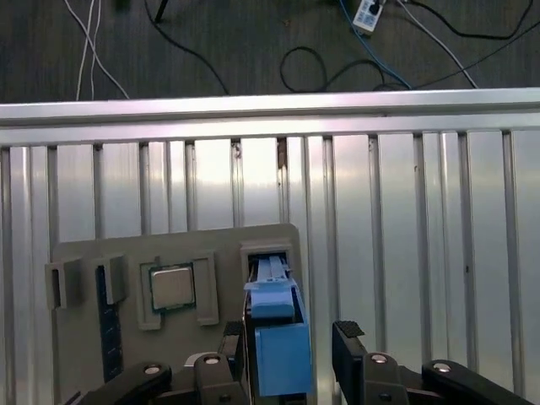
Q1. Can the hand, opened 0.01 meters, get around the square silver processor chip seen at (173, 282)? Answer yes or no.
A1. No.

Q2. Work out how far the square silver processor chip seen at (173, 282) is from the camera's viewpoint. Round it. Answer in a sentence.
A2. The camera sees the square silver processor chip seen at (173, 282) at a depth of 27 centimeters.

